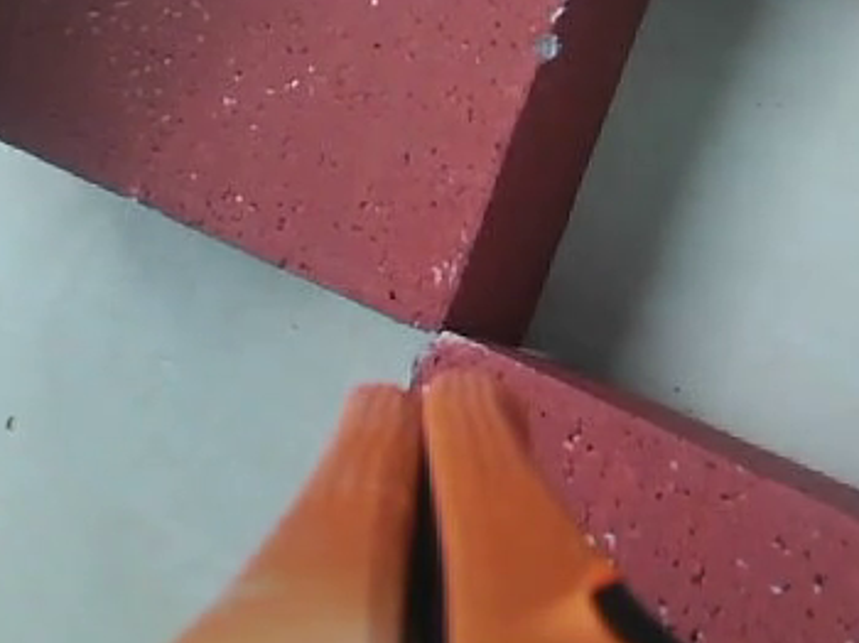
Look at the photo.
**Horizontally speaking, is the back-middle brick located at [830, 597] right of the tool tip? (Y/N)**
Y

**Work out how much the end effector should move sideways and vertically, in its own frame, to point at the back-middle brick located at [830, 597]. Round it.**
right by 8 centimeters, then down by 9 centimeters

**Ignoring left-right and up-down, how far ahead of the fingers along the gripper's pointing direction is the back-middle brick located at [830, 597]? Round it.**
approximately 9 centimeters

